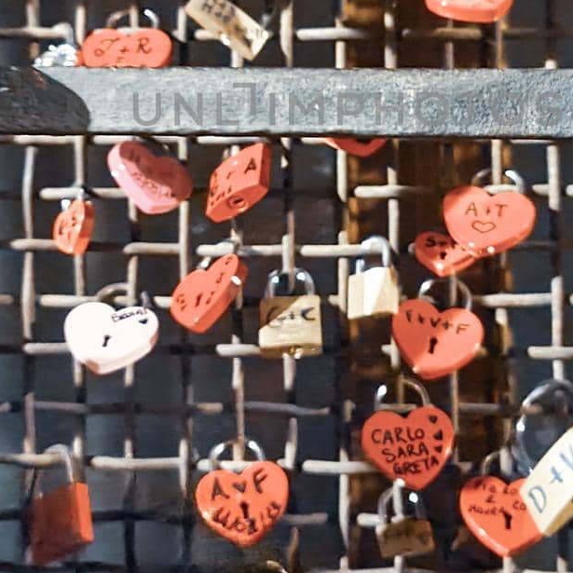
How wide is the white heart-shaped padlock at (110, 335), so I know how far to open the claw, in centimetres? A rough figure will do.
4 cm.
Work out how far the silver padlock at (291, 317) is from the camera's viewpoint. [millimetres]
546 mm.
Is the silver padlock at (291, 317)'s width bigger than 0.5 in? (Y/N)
Y.
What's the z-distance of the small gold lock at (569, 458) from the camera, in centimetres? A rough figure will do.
52 cm.
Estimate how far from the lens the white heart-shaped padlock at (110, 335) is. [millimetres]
555 mm.
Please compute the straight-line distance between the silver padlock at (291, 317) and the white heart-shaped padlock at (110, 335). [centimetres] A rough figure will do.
8 cm.
